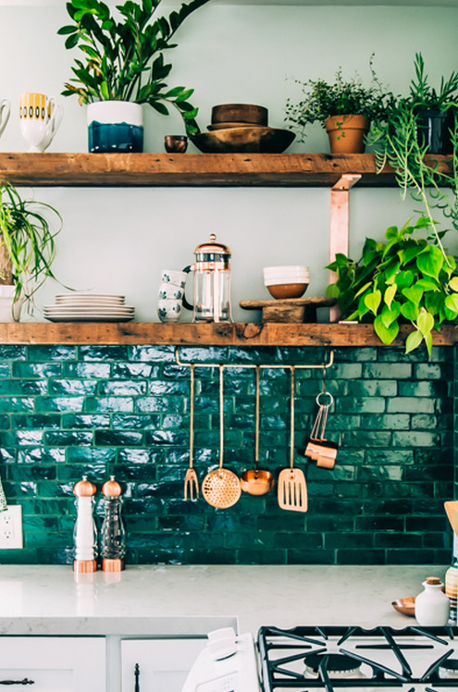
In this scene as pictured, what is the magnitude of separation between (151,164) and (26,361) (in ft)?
2.46

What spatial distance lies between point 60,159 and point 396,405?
4.10 ft

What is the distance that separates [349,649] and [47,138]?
1.65 meters

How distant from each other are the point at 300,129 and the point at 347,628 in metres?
1.60

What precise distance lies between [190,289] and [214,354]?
0.22m

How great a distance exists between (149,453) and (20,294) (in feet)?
2.05

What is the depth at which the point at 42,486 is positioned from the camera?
284 cm

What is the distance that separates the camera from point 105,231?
287 centimetres

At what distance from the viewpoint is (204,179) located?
8.94ft

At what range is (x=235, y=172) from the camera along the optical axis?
258 centimetres

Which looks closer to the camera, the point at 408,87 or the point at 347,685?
the point at 347,685

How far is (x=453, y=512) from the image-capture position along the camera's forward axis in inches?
83.1

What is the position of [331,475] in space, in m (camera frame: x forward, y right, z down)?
(2.84, 0.32, 0.41)

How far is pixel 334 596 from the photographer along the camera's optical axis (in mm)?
2411

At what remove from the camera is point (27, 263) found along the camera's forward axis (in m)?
2.80

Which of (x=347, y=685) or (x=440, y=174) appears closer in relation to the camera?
(x=347, y=685)

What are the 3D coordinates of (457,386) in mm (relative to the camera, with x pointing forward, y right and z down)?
(2807, 708, 125)

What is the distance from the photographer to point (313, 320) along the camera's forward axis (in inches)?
105

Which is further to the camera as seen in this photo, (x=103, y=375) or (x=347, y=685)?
(x=103, y=375)

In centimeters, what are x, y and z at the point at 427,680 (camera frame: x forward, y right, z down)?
(159, 36, 60)

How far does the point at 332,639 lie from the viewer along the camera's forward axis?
191 centimetres
